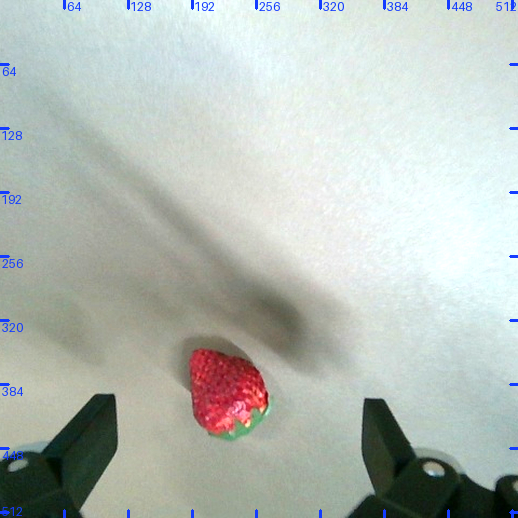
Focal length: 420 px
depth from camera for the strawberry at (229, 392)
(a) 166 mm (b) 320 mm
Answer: (a)
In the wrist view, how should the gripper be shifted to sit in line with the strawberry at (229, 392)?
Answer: Left by 5 mm, up by 11 mm
